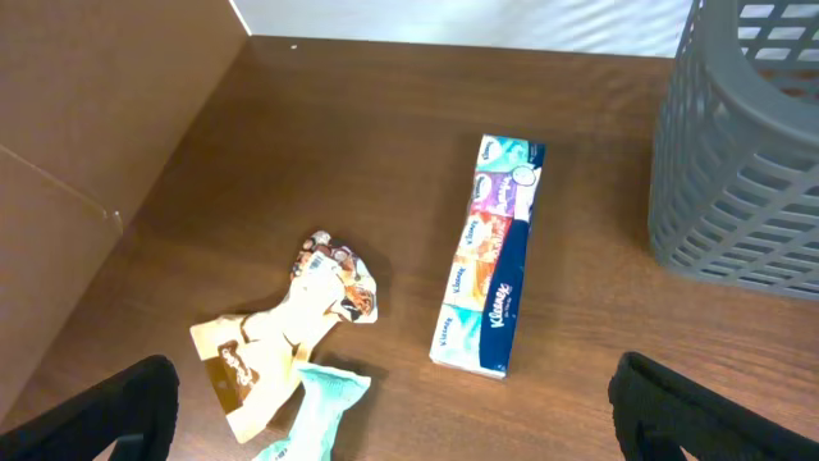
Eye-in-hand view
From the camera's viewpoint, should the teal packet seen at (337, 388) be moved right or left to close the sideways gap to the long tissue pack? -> right
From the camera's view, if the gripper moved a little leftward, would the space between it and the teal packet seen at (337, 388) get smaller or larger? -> smaller
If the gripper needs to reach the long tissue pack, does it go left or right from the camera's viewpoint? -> right
